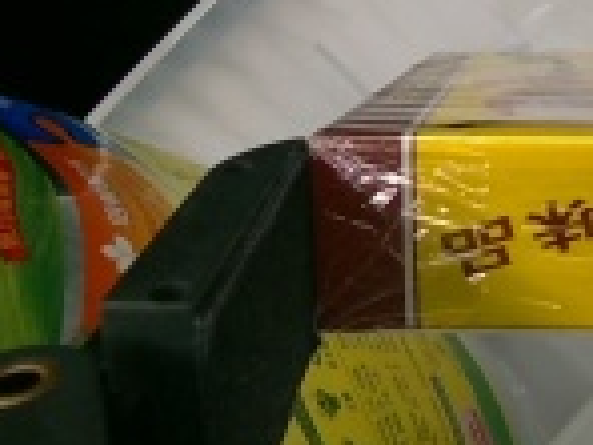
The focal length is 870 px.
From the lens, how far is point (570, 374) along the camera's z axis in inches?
9.11

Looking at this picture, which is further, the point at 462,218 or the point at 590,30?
the point at 590,30

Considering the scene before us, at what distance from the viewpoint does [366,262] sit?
9.4 centimetres

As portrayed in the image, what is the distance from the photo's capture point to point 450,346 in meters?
0.225

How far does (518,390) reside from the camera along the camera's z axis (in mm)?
237

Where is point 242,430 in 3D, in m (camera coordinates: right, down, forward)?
(-0.004, 0.017, 0.076)

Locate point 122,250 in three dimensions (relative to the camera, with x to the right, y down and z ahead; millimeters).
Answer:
(-28, 4, 161)

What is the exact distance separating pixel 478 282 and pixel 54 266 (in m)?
0.080

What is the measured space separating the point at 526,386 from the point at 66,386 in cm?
18.9

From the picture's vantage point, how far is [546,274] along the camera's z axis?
89mm

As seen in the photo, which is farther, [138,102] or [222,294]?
[138,102]

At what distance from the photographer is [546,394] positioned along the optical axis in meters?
0.233

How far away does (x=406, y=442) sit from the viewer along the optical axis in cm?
18.0

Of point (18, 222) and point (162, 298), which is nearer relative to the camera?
point (162, 298)

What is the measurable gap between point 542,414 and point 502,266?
0.156 metres

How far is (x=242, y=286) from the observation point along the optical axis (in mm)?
75

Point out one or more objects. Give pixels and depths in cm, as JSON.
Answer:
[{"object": "yellow-and-brown box", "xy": [570, 230], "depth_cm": 8.6}]
